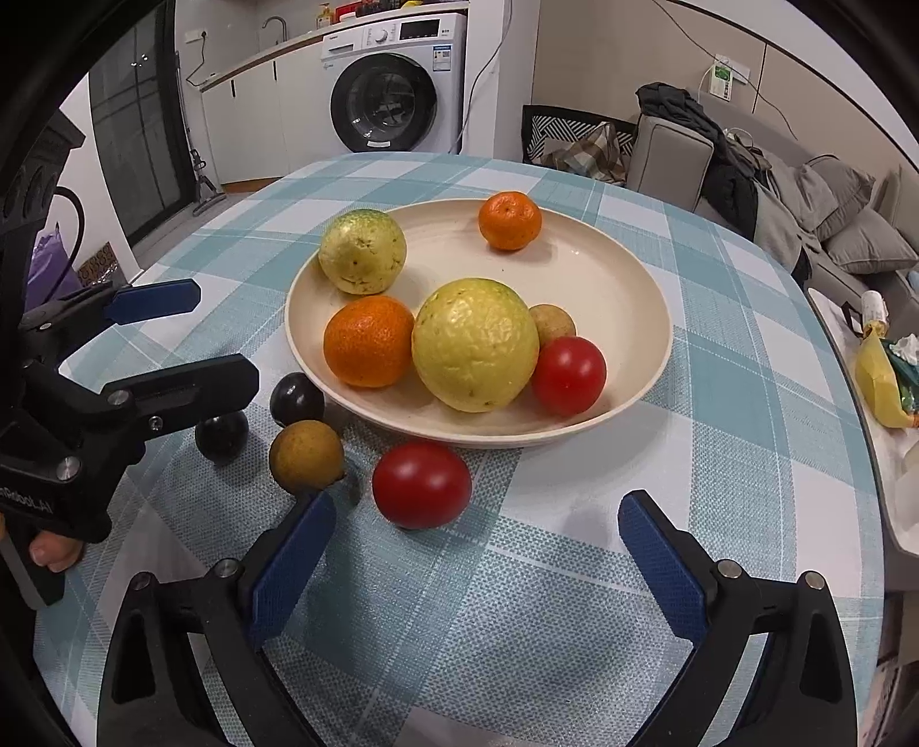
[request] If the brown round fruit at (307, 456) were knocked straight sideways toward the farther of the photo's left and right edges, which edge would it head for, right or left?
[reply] right
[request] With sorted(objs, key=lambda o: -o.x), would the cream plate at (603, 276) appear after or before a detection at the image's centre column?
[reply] before
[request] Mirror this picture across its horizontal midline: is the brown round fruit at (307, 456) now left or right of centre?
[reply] left
